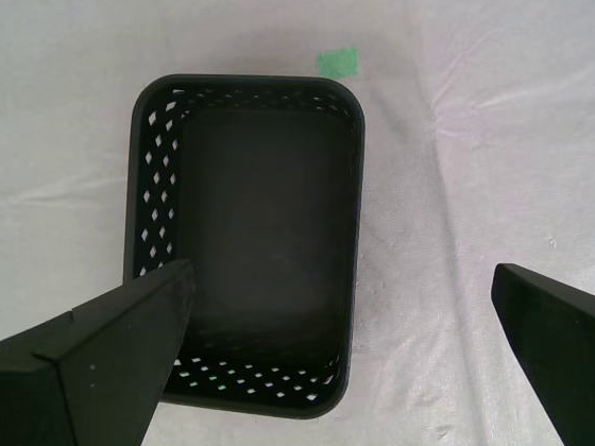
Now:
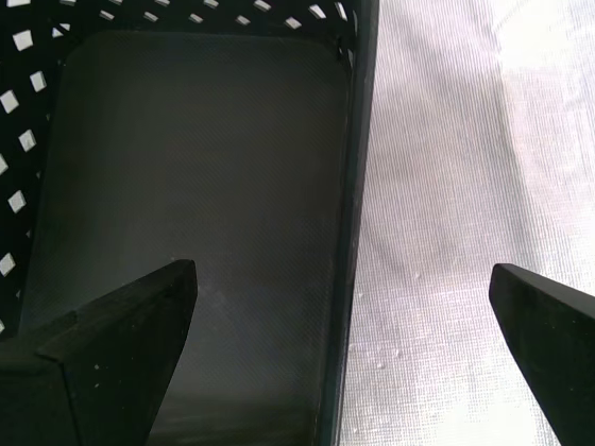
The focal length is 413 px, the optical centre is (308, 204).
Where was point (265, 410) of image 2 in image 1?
[313, 317]
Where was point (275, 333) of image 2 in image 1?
[317, 278]
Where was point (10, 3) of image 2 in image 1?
[166, 110]
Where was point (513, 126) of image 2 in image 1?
[443, 161]
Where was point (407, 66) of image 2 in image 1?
[384, 126]
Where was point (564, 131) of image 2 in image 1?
[471, 163]
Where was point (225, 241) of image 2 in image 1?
[286, 230]
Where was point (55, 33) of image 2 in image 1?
[182, 116]
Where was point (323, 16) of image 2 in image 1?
[336, 109]
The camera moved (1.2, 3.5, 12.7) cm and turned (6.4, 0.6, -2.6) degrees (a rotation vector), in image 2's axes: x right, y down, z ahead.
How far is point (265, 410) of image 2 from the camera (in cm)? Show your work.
Same point in image 1: (313, 317)
Lens distortion: small
With the camera's turn undone = (313, 317) rotated by (-6.4, -0.6, 2.6) degrees = (302, 368)
Parallax in y = 368 - 410 = -42 px
Pixels from centre = 368 - 204 = 164 px
Depth = (focal length * move down - pixels from centre * move ahead) / parallax = (413 * 3.5 - 164 * 12.7) / (-42) = (1445.5 - 2082.8) / (-42) = -637.3 / (-42) = 15.2 cm
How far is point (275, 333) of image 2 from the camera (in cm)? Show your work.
Same point in image 1: (317, 278)
Lens distortion: small
With the camera's turn undone = (317, 278) rotated by (-6.4, -0.6, 2.6) degrees = (308, 327)
Parallax in x = 308 - 275 = 33 px
Pixels from centre = 308 - 308 = 0 px
Depth = (focal length * move right - pixels from centre * move ahead) / parallax = (413 * 1.2 - 0 * 12.7) / 33 = (495.6 - 0) / 33 = 495.6 / 33 = 15.0 cm
